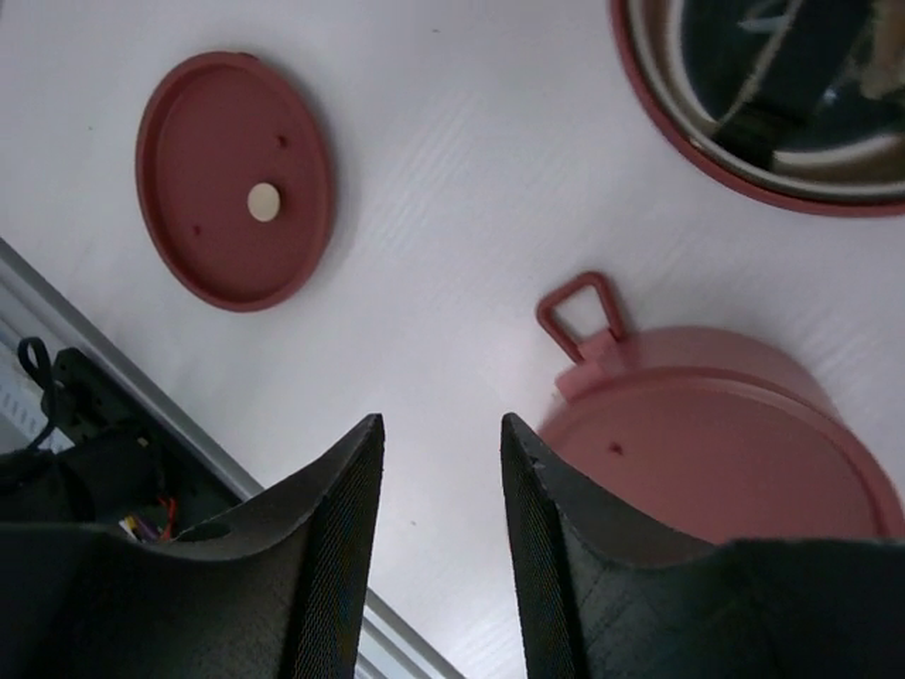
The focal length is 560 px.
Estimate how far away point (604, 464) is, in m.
0.23
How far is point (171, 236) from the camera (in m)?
0.35
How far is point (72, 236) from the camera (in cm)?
39.0
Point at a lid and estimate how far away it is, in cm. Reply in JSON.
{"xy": [234, 176], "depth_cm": 32.5}
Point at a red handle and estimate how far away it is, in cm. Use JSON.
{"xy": [588, 279], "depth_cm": 26.9}
